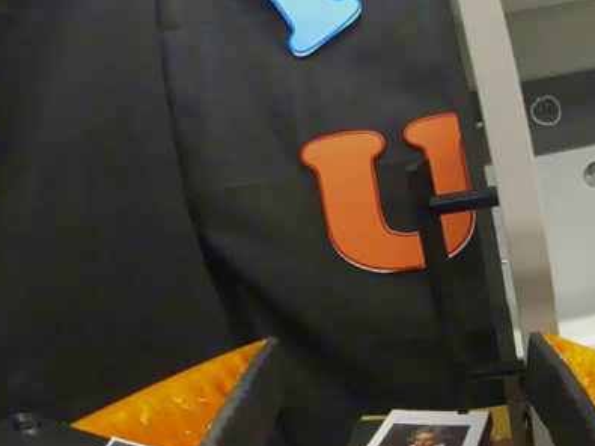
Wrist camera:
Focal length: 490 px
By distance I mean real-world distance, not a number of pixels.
The distance of the spot at (469, 442) from the spot at (119, 53) is about 0.903 m.
The distance between the lens and the spot at (89, 431) is 0.098 m.
Checking the spot at (53, 133) against the spot at (164, 166), the one with less depth is the spot at (53, 133).
From the look of it, the spot at (366, 201) is 0.807 m from the camera.
The depth at the spot at (119, 53) is 0.784 m.
